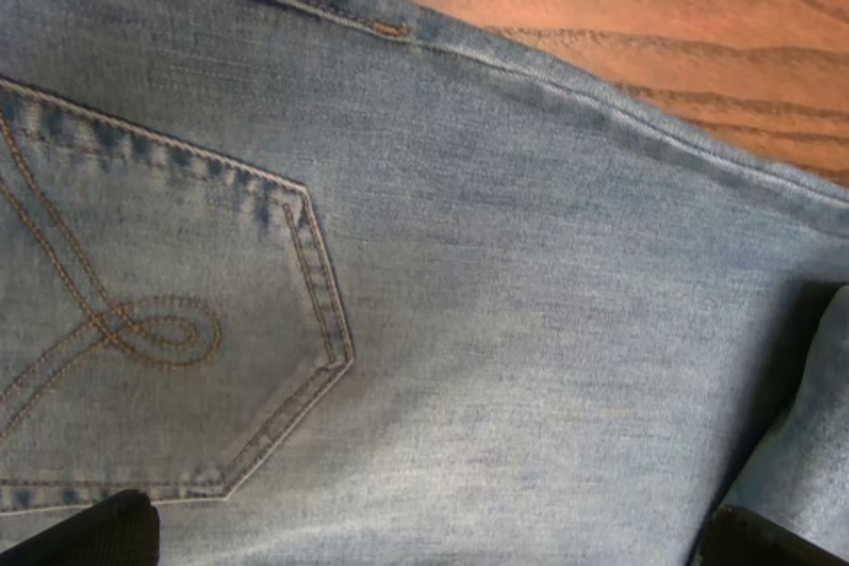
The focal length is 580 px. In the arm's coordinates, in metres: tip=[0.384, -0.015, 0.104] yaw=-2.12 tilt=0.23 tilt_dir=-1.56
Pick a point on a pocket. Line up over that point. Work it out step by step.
Pocket: at (107, 334)
Spot straight below the gripper: (369, 312)
Offset right in the picture ~ -0.085 m
Offset up in the picture ~ -0.004 m
Picture right, in the arm's axes = (cos(yaw), sin(yaw)) = (cos(-2.12), sin(-2.12)) = (-0.522, -0.853)
Picture up, in the arm's axes = (-sin(yaw), cos(yaw)) = (0.853, -0.522)
Move = offset right * picture right + offset up * picture up = -0.085 * (-0.522, -0.853) + (-0.004) * (0.853, -0.522) = (0.041, 0.075) m
Goal = tip + move = (0.384, -0.015) + (0.041, 0.075) = (0.425, 0.060) m
Distance to move = sqrt(0.041**2 + 0.075**2) = 0.085 m
Already lined up (within 0.02 m)? 0.085 >= 0.02, so no
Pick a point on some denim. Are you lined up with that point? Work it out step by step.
Denim: at (316, 275)
Spot straight below the gripper: (369, 312)
Offset right in the picture ~ -0.018 m
Offset up in the picture ~ 0.014 m
Picture right, in the arm's axes = (cos(yaw), sin(yaw)) = (cos(-2.12), sin(-2.12)) = (-0.522, -0.853)
Picture up, in the arm's axes = (-sin(yaw), cos(yaw)) = (0.853, -0.522)
Move = offset right * picture right + offset up * picture up = -0.018 * (-0.522, -0.853) + 0.014 * (0.853, -0.522) = (0.021, 0.008) m
Goal = tip + move = (0.384, -0.015) + (0.021, 0.008) = (0.405, -0.007) m
Distance to move = sqrt(0.021**2 + 0.008**2) = 0.022 m
Lined up (within 0.02 m)? 0.022 >= 0.02, so no
